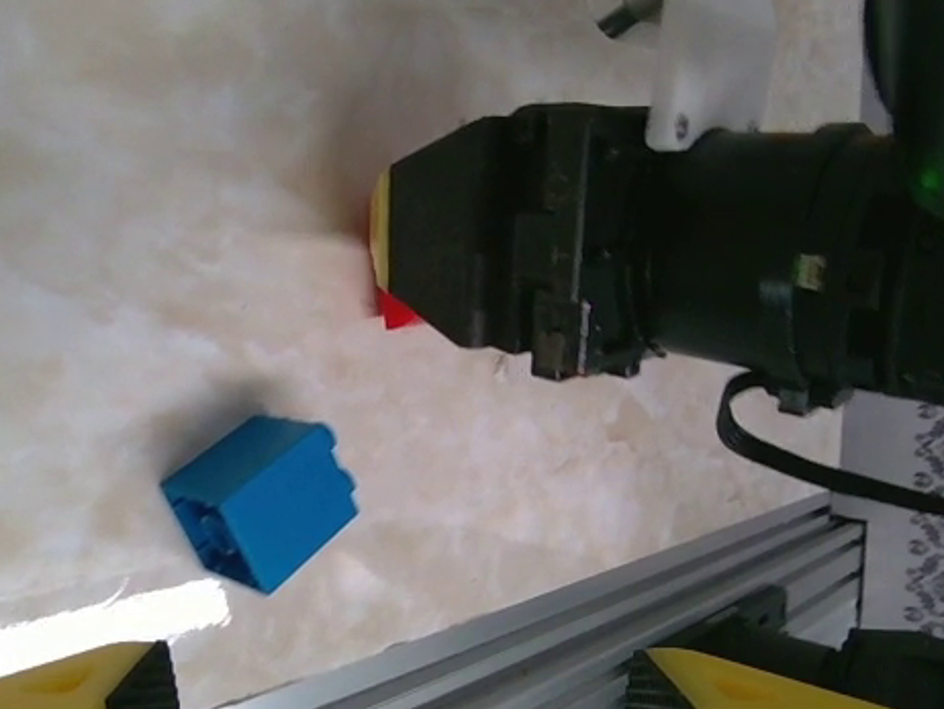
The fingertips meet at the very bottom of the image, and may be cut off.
- the small blue plastic brick at (266, 497) offset from the gripper tips along pointing direction: 0.110 meters
- side offset from the gripper to the small blue plastic brick at (266, 497): left 0.036 meters
